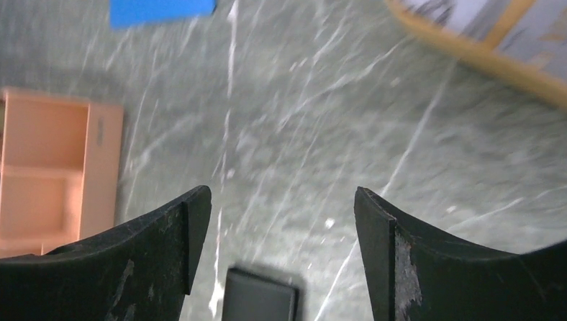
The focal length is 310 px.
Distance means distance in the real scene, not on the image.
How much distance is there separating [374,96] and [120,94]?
0.309 metres

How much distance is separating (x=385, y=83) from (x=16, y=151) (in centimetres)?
38.7

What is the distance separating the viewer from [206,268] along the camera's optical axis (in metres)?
0.335

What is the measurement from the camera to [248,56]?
30.8 cm

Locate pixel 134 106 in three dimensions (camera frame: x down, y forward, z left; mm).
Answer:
(-65, 379, 179)

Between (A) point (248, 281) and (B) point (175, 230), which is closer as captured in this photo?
(B) point (175, 230)

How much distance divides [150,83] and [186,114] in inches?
2.68

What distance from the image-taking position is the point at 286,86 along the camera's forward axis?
0.291 m

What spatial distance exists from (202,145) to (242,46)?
0.111m

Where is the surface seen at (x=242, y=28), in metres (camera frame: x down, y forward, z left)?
(-0.132, 0.311, 0.041)

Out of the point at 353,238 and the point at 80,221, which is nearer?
the point at 353,238

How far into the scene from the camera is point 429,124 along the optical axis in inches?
9.40

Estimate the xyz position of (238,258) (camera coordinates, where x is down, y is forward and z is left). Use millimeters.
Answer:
(98, 317, 45)

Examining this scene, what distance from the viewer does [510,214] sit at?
0.216 metres

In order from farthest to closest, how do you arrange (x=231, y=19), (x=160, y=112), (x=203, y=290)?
(x=160, y=112), (x=203, y=290), (x=231, y=19)

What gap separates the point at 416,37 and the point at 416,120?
6.4 centimetres

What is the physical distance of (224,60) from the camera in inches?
12.65

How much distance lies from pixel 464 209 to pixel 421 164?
1.77 inches

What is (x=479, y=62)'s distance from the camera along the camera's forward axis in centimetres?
20.5

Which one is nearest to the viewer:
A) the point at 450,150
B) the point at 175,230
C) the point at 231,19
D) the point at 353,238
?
the point at 175,230

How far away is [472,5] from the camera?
20.0 cm

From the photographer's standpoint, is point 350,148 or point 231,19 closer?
point 350,148

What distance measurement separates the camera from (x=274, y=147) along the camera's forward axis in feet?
0.977
